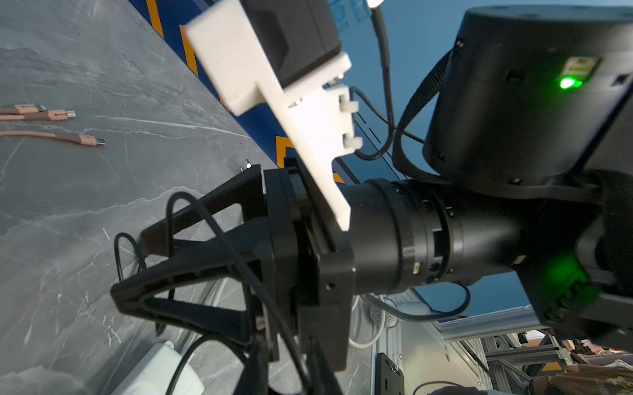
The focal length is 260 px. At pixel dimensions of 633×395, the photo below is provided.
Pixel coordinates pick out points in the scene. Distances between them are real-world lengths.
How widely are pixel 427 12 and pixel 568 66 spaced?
36.5 cm

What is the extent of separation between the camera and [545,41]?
0.295 ft

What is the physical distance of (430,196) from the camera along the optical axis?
138mm

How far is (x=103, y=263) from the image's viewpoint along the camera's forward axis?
0.695 ft

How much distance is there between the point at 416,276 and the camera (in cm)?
13.3

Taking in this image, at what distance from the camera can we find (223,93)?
86mm

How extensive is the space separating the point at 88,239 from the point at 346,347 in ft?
0.78

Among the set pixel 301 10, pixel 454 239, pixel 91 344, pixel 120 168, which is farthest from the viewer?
pixel 120 168

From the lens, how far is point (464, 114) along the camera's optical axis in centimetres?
11.2

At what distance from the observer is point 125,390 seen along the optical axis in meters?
0.17

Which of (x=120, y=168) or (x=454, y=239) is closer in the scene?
(x=454, y=239)

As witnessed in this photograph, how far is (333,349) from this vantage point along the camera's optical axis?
115 mm

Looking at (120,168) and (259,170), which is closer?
(259,170)

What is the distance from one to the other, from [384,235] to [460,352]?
829 millimetres

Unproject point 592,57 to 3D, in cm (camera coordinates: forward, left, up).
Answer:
(8.9, -8.3, 4.0)

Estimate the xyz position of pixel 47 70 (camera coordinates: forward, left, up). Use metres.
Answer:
(0.243, 0.277, 0.123)

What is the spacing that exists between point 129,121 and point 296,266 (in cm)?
30.2

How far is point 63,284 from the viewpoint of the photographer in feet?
0.61

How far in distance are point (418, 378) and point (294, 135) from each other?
60.0 centimetres

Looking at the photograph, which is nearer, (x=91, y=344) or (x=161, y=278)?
(x=161, y=278)

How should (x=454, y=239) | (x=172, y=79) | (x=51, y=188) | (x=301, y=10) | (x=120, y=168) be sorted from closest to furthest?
1. (x=301, y=10)
2. (x=454, y=239)
3. (x=51, y=188)
4. (x=120, y=168)
5. (x=172, y=79)

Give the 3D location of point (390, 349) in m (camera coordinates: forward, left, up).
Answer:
(0.498, -0.134, -0.265)

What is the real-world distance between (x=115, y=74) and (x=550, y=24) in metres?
0.40
